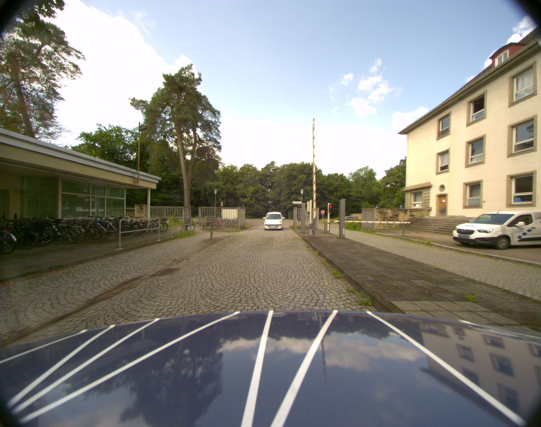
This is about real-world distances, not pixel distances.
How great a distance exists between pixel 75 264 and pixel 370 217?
2027cm

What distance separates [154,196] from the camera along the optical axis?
1703 inches

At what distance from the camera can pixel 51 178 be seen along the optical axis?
27.9ft

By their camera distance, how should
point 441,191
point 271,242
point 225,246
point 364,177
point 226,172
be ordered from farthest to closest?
point 364,177 > point 226,172 > point 441,191 > point 271,242 > point 225,246

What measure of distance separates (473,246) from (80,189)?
2396cm

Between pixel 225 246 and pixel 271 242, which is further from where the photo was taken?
pixel 271 242

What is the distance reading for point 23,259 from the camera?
598 cm

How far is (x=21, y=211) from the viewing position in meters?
9.10

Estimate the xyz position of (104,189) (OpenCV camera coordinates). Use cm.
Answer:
(-1003, -158, 1137)

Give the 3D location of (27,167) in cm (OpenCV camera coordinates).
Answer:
(-816, -160, 636)

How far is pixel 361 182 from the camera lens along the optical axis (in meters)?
77.4

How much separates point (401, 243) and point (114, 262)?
14.1 meters

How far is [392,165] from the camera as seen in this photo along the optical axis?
5686 cm

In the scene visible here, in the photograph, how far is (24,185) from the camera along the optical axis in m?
9.24

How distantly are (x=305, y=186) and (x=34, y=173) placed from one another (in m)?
54.6

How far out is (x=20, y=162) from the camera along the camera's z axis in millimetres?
6167

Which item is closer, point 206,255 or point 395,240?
point 206,255

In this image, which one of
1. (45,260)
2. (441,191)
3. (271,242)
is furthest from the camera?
(441,191)

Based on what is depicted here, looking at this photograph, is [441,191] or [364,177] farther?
[364,177]

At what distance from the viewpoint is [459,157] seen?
16.8 metres

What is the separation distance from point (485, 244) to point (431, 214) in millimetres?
13078

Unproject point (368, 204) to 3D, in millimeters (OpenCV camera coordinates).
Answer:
(36989, -4200, 72716)

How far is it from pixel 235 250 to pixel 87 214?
11.6 meters
